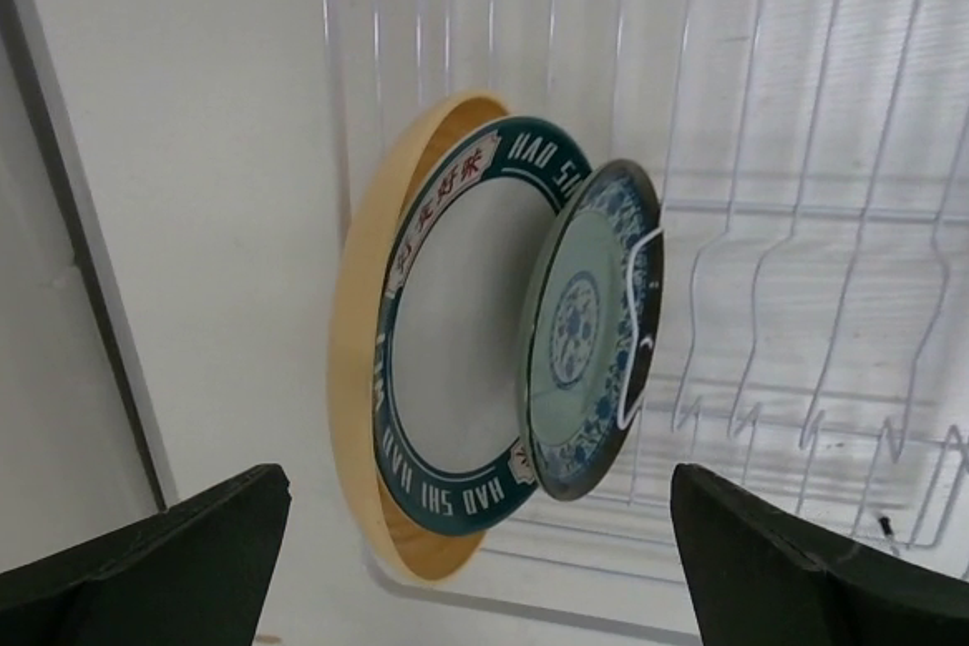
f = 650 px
By my estimate, the rack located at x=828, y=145 is 30.8 cm from the camera.
The teal patterned plate located at x=591, y=306 lies at roughly 30.3 cm from the camera.
The left/right gap between the gripper fingers and the rack measures 16.4 cm to the right.
Horizontally, the teal patterned plate located at x=591, y=306 is offset from the gripper to the right.
